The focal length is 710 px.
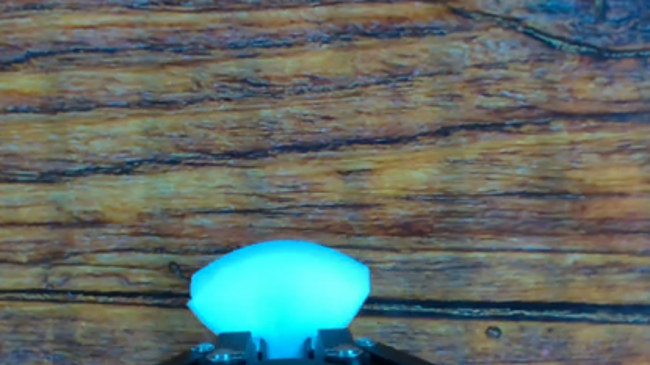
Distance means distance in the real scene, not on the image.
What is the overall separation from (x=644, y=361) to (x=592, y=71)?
117 mm

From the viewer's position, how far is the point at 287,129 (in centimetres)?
28.5

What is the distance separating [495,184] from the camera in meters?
0.288

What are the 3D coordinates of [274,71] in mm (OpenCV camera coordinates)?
(-20, -45, 285)

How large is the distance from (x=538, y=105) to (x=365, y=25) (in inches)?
3.00

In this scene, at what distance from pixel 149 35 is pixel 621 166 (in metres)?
0.197

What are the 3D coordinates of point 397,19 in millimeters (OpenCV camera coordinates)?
(29, -66, 285)

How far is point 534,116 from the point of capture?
288mm

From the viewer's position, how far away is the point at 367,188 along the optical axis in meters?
0.286

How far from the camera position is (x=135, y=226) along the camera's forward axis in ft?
0.931

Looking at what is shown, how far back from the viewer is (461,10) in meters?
0.286

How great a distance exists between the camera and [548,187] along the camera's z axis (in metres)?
0.289

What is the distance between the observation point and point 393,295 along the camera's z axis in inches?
11.32

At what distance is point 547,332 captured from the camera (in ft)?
0.950

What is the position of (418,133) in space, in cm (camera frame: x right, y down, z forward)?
(3.8, -2.0, 28.7)

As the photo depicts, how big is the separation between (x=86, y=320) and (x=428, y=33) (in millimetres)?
180

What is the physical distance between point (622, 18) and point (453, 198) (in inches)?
3.88
